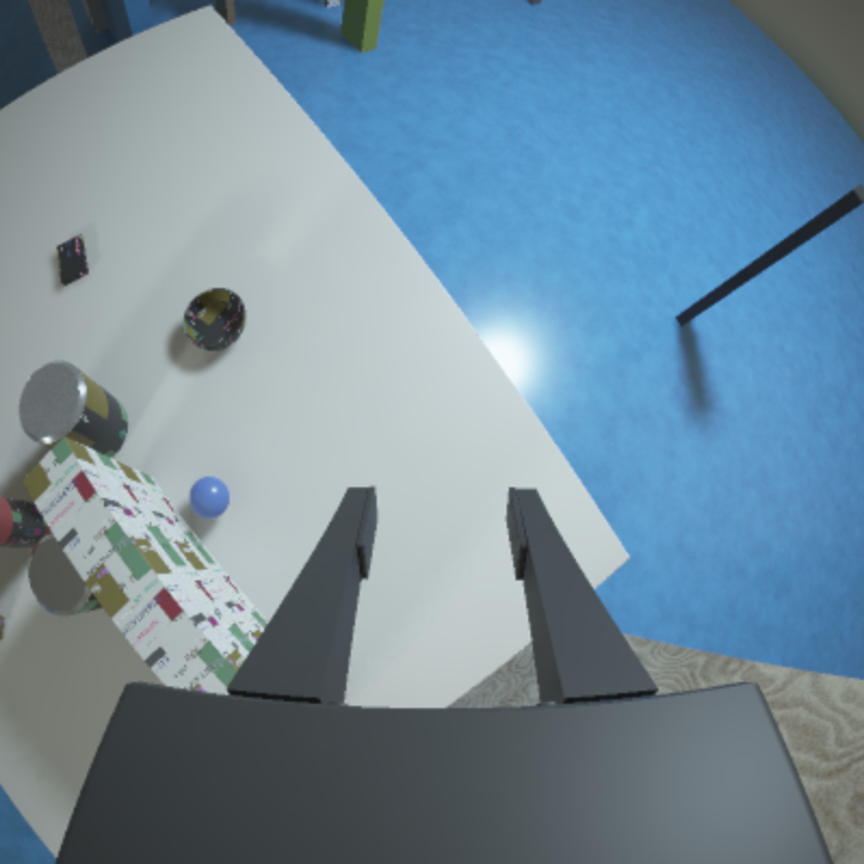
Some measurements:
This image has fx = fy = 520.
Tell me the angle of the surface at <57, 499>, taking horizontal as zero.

~0 degrees.

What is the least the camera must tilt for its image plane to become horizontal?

~17 degrees.

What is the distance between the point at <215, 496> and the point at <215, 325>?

~187 millimetres.

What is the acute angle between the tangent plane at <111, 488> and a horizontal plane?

~90 degrees.

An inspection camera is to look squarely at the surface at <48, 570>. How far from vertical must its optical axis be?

~0 degrees.

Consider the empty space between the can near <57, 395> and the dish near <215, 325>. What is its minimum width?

~97 millimetres.

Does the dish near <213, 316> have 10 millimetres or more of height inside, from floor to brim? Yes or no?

Yes.

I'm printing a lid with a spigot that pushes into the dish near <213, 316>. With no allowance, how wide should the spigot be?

~62 millimetres.

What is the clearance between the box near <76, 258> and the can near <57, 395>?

~155 millimetres.

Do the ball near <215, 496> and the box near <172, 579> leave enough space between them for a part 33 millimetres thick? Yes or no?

No.

